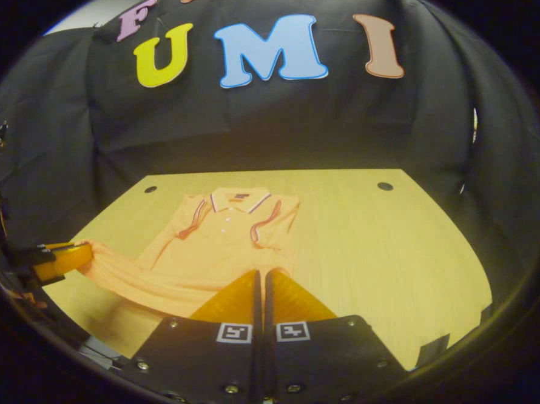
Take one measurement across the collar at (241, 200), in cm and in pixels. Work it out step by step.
Actual size ≈ 15.4 cm
Edges: (210, 200), (264, 200)
Size in pixels = 264 - 210 = 54 px
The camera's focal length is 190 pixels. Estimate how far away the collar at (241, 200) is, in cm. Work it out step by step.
Depth = focal length · actual size / size in pixels = 190 · 15.4 / 54 = 54.2 cm
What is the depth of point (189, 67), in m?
0.517
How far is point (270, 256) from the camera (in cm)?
35.2
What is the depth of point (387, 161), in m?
0.625
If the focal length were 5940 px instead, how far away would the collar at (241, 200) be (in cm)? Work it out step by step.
Depth = focal length · actual size / size in pixels = 5940 · 15.4 / 54 = 1694.0 cm
